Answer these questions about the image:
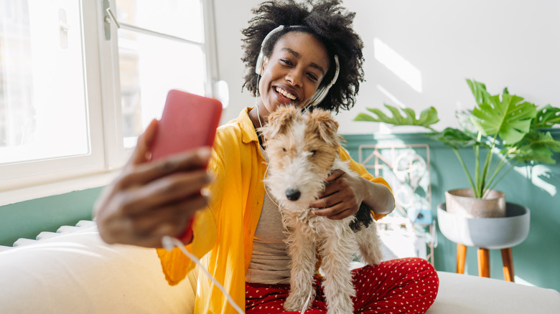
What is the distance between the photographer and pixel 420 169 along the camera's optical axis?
99.3 inches

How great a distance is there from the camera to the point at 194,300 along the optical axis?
1.23 metres

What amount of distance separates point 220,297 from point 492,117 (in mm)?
1745

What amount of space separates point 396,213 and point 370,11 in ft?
5.08

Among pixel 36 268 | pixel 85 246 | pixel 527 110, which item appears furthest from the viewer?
pixel 527 110

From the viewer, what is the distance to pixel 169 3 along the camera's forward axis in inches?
91.7

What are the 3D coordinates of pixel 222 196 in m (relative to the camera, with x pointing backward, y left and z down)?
(-0.89, 0.15, 0.10)

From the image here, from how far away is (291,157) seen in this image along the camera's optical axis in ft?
2.61

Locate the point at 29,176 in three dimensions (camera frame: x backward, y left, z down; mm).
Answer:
(-1312, 973, 77)

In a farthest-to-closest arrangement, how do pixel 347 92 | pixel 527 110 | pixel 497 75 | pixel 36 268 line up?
pixel 497 75 → pixel 527 110 → pixel 347 92 → pixel 36 268

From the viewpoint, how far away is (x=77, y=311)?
0.84 m

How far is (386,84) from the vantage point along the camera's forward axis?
2.57 m

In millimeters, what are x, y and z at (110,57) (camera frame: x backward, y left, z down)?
(-1709, 854, -502)

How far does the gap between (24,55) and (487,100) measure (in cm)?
237

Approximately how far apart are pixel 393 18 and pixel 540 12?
909 mm

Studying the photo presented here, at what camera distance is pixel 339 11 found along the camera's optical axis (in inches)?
53.9

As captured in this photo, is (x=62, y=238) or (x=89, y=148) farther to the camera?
(x=89, y=148)

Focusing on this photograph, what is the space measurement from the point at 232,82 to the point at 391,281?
200 cm

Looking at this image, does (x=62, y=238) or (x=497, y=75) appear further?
(x=497, y=75)

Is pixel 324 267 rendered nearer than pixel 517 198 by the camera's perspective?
Yes

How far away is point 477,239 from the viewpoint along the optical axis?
6.50 feet

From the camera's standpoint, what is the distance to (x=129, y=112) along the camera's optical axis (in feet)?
6.38

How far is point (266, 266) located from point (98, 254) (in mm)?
509
